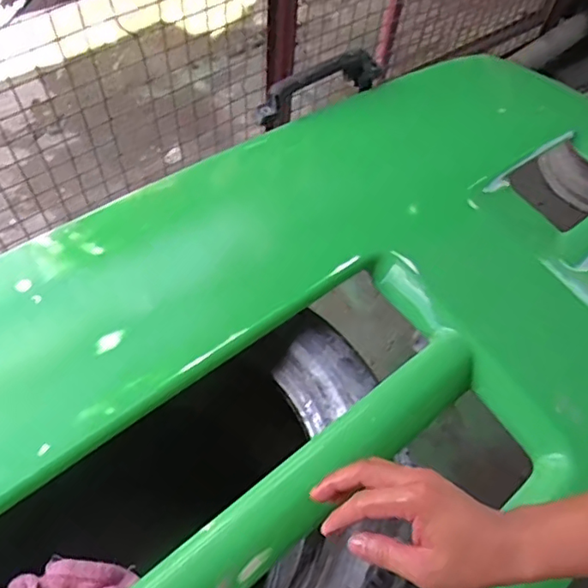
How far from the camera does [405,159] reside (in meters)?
1.037

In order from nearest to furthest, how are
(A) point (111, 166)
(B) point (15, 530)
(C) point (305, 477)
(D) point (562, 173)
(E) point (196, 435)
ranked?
(C) point (305, 477) < (B) point (15, 530) < (E) point (196, 435) < (A) point (111, 166) < (D) point (562, 173)

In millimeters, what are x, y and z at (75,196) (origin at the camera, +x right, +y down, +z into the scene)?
(-481, -215, 1232)

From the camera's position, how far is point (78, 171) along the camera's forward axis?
1195 mm

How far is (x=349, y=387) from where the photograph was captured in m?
0.635

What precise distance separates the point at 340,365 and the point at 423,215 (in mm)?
511

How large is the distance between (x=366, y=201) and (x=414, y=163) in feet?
0.372

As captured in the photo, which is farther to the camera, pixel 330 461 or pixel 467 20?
pixel 467 20

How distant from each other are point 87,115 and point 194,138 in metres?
0.327

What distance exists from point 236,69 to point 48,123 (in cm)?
43.8

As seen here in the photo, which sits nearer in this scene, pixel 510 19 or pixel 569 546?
pixel 569 546

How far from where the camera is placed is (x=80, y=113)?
1.090 m

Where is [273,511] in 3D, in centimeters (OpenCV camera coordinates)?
(-2.0, 20.7, 53.2)

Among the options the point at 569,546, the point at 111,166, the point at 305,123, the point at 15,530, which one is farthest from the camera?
the point at 111,166

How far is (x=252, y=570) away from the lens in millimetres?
509

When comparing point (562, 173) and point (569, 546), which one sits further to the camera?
point (562, 173)

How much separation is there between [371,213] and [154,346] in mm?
543

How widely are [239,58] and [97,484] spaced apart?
3.059 ft

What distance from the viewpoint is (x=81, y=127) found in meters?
1.113

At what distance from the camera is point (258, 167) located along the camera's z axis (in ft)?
3.475

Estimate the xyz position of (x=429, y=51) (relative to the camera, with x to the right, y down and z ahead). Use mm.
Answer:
(429, -765, 1764)

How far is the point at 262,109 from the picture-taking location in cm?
90.0

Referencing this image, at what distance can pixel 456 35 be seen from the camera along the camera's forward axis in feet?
5.971
